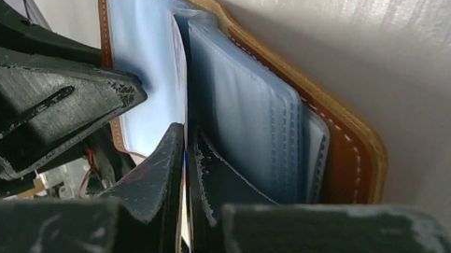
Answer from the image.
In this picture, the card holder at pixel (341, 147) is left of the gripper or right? right
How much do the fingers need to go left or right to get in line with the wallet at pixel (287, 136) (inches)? 1.1 to the right
